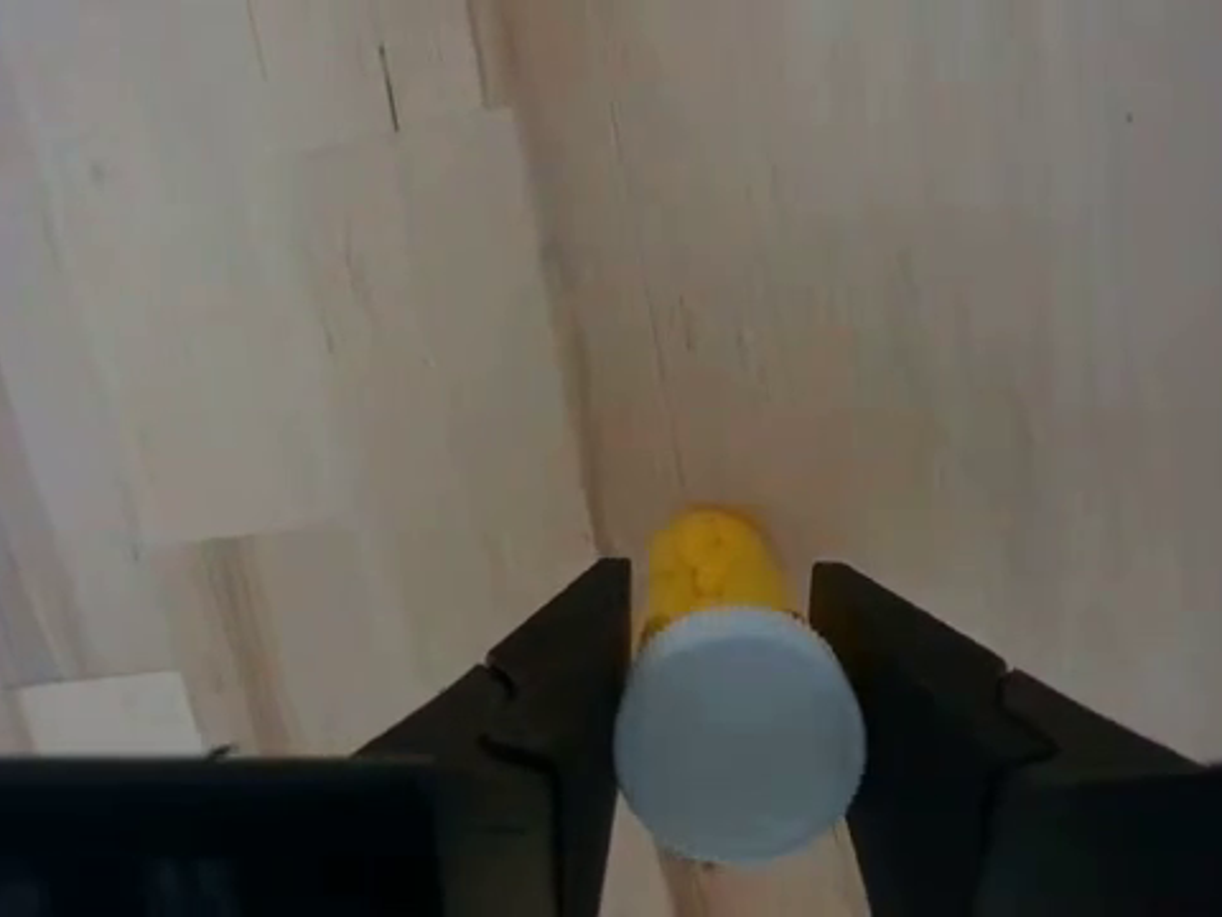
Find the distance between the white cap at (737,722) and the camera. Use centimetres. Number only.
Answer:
8.4
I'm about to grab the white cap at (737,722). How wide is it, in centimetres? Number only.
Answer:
2.5
